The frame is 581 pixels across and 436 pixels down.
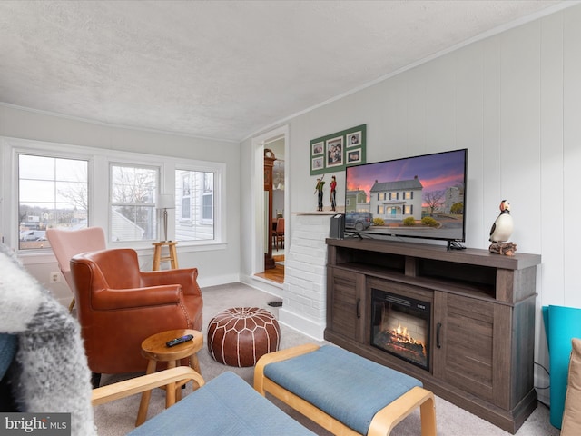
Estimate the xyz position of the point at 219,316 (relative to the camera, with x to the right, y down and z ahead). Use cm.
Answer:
(-61, 84, 266)

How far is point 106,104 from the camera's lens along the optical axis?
3.59 m

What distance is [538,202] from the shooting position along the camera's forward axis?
6.61ft

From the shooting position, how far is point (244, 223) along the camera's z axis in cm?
530

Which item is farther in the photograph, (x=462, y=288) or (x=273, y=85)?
(x=273, y=85)

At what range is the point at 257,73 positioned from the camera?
2879 mm

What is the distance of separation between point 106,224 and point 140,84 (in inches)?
84.6

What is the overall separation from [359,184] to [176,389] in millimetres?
2111

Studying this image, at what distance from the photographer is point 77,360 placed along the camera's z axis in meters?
0.44

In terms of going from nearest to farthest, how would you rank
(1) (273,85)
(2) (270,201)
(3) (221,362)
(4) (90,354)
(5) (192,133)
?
(4) (90,354) → (3) (221,362) → (1) (273,85) → (5) (192,133) → (2) (270,201)

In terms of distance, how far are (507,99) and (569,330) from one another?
150 centimetres

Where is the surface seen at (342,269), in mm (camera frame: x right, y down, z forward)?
(471, 463, 2812)

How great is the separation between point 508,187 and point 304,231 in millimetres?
1886

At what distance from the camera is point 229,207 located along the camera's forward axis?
17.5ft

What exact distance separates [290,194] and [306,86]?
55.2 inches

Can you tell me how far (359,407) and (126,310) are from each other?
1.53 metres

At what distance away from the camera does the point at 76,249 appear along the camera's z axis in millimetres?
3447

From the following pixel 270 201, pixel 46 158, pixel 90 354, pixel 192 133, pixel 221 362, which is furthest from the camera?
pixel 270 201

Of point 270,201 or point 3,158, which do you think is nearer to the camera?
point 3,158

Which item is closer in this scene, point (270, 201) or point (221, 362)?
point (221, 362)

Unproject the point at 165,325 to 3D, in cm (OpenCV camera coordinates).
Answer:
(-83, 71, 206)

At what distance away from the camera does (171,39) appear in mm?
2305

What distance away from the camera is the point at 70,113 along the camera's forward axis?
3.89 m
